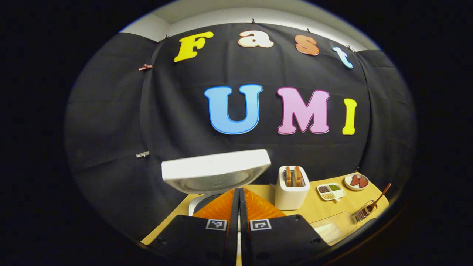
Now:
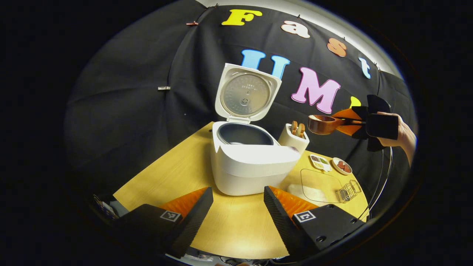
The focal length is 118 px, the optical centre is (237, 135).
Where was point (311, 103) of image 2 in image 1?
[303, 129]
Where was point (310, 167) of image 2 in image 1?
[319, 203]
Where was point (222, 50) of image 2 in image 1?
[184, 96]
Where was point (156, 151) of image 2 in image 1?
[160, 212]
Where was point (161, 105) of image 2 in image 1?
[147, 170]
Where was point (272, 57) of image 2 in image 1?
[240, 88]
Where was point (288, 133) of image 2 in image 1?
[282, 186]
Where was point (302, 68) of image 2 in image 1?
[279, 91]
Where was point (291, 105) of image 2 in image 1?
[281, 141]
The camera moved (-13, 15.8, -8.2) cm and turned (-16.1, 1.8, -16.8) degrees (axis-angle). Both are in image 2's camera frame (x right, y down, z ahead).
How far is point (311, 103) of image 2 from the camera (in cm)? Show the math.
Match in image 1: (303, 129)
Lens distortion: too large to triangulate
Depth ≈ 68.3 cm
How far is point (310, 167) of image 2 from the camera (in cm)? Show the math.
Match in image 1: (319, 203)
Lens distortion: too large to triangulate
Depth ≈ 56.0 cm
